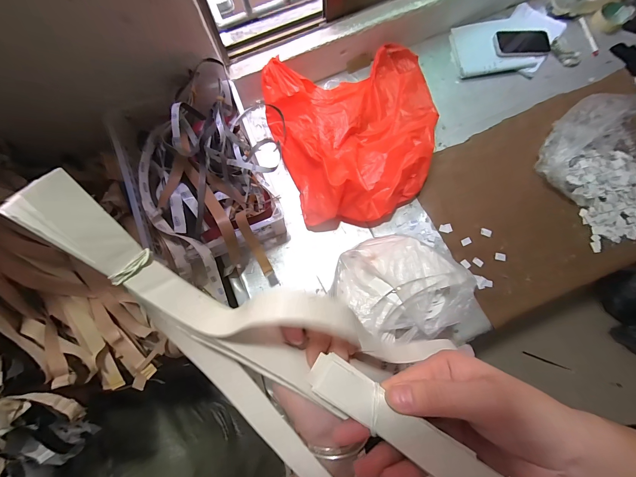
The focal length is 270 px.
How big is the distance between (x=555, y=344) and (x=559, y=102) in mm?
1136

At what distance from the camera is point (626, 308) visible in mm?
1244

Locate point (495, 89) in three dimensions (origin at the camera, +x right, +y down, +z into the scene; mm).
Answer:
(512, -429, 792)

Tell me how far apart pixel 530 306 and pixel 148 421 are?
1211 mm

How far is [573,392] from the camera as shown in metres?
1.235

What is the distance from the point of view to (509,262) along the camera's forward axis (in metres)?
0.675

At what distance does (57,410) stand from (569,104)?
1.358 meters

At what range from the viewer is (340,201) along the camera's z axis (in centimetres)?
64.3

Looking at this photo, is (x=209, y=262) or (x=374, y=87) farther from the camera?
(x=374, y=87)

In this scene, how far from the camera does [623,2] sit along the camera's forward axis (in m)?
0.852

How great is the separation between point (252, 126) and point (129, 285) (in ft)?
2.259

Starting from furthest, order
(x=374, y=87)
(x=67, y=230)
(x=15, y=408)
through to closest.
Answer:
(x=374, y=87)
(x=15, y=408)
(x=67, y=230)

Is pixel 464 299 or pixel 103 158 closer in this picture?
pixel 464 299

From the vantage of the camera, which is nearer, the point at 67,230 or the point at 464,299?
the point at 67,230

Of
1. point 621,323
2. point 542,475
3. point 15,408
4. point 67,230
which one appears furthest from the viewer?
point 621,323

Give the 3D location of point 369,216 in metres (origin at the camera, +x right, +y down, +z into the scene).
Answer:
(0.128, -0.055, 0.681)

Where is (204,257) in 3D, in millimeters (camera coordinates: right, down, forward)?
(-231, 38, 560)

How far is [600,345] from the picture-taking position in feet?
4.231

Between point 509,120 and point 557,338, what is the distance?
3.755ft

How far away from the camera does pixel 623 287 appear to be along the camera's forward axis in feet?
4.033

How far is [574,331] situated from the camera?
1.307 metres

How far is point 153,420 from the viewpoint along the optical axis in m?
0.947

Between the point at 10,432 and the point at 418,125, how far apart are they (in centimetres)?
100.6
